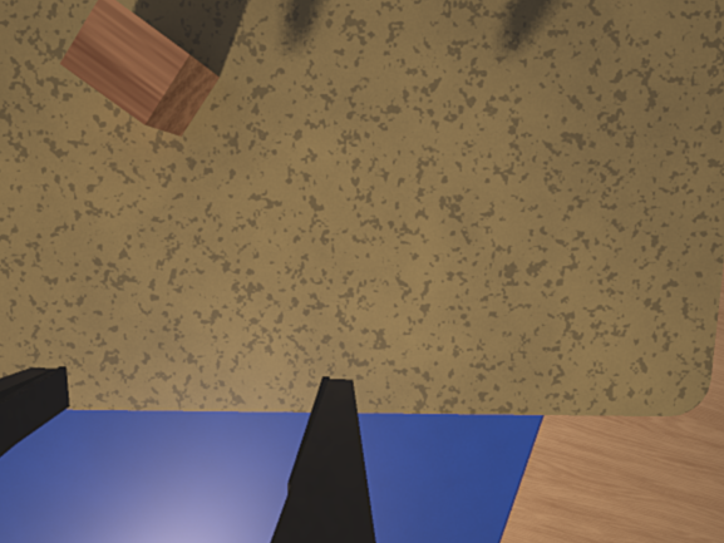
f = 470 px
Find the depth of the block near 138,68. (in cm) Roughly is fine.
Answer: 15
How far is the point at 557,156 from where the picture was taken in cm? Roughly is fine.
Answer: 17
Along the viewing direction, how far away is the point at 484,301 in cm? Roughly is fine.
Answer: 18
